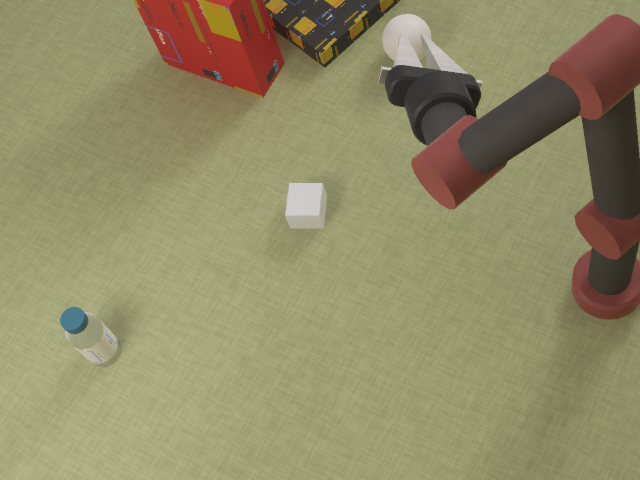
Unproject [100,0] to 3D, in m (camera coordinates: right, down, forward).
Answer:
(-0.341, -0.372, 1.567)

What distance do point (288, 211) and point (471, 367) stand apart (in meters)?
0.305

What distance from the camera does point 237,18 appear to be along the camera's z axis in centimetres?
128.4

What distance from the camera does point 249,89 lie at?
1423 mm

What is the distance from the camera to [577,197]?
1.269 meters

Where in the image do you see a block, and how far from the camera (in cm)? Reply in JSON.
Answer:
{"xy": [306, 205], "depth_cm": 129.1}

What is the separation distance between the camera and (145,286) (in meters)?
1.319

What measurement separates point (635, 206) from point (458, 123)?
199mm

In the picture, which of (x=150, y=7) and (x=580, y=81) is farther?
(x=150, y=7)

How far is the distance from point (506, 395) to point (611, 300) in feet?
0.535

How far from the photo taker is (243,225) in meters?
1.336

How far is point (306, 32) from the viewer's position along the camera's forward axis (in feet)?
4.676

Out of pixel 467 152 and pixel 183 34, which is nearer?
pixel 467 152

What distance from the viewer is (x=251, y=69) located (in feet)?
4.488

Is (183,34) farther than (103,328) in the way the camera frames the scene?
Yes

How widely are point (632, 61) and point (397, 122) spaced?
53.9 centimetres

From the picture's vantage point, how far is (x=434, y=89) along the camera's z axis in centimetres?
102.0

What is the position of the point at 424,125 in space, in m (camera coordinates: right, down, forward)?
(0.105, -0.116, 1.017)
